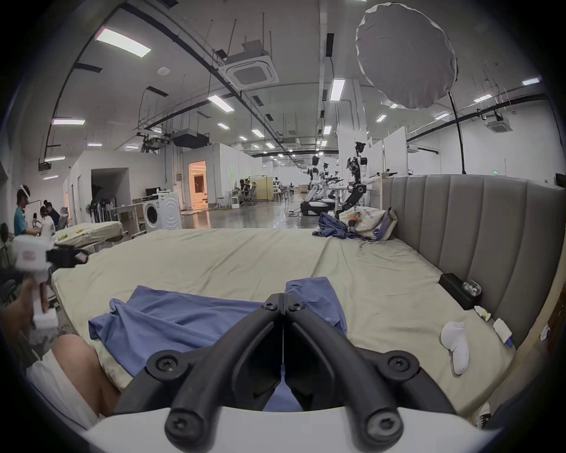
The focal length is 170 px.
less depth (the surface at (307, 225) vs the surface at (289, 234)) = the surface at (289, 234)
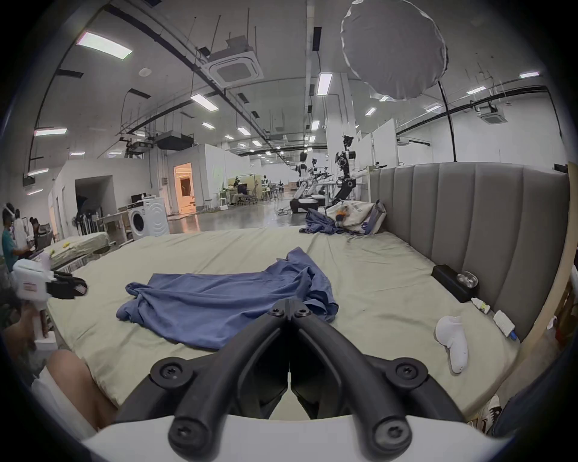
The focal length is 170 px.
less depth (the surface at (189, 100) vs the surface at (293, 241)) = the surface at (293, 241)
